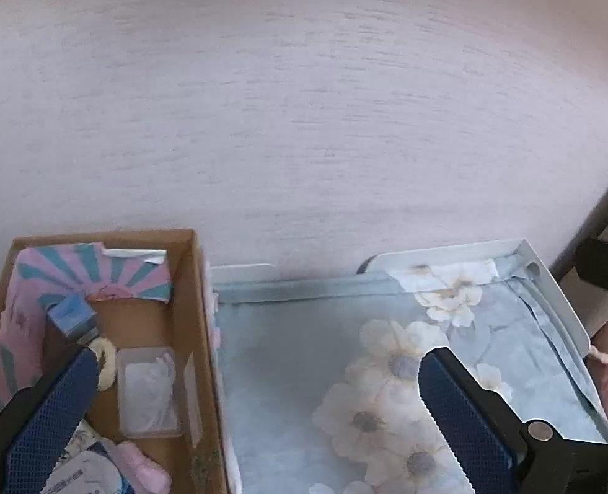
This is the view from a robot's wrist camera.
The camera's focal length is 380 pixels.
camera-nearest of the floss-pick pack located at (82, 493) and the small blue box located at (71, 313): The floss-pick pack.
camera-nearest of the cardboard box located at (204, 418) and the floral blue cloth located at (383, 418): The cardboard box.
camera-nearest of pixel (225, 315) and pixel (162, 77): Pixel (162, 77).
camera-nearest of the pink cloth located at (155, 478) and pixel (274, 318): The pink cloth located at (155, 478).
